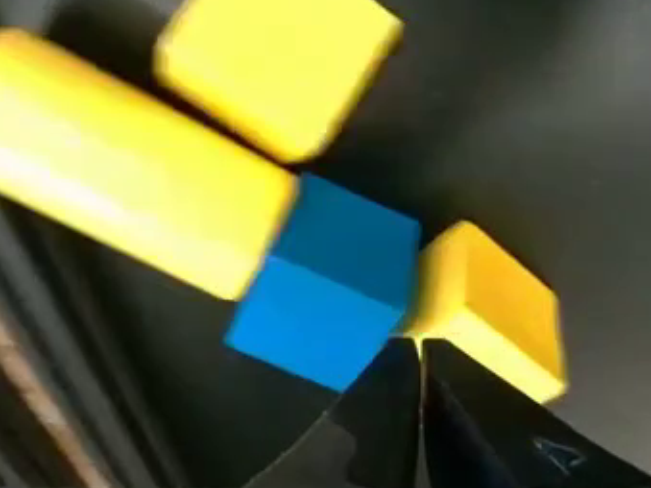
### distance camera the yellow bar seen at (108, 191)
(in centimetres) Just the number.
11.1

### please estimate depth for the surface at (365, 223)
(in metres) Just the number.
0.124

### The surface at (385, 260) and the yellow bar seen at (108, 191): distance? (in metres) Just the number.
0.051

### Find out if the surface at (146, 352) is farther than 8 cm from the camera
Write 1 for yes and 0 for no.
1

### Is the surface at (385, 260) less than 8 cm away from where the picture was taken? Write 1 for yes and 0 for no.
0

